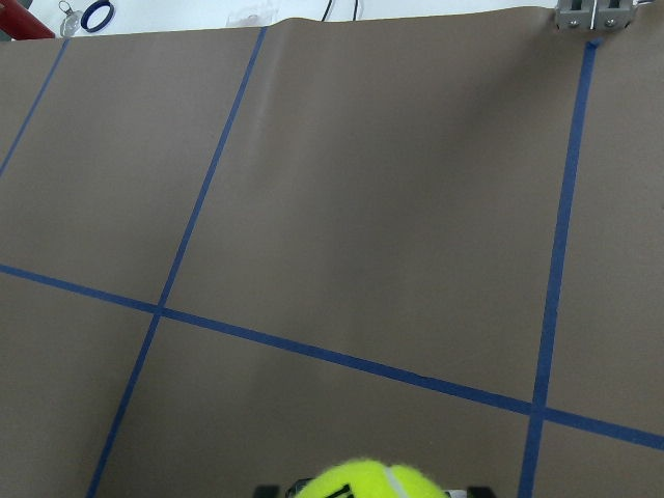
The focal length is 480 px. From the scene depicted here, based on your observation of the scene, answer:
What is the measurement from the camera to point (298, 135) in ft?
1.842

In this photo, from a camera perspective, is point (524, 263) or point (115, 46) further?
point (115, 46)

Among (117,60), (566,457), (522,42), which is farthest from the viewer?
(117,60)

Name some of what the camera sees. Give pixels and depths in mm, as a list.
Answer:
- tennis ball (378, 480): 147 mm

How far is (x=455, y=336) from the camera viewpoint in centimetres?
42.1

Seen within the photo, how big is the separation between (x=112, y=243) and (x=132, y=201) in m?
0.059

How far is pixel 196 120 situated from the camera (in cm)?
63.0

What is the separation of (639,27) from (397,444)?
17.75 inches

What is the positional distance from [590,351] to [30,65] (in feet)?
3.076

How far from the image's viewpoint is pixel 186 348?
516mm

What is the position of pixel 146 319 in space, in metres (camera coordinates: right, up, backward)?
(-0.212, -0.082, -0.548)

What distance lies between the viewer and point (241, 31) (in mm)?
661

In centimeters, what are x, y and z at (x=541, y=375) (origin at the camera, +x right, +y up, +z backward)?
(16.9, -10.4, -38.7)

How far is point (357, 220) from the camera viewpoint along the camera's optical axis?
495 mm

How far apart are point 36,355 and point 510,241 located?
56.6 cm

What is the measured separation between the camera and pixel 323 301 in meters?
0.478

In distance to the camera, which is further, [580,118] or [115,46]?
[115,46]

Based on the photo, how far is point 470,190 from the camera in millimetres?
462
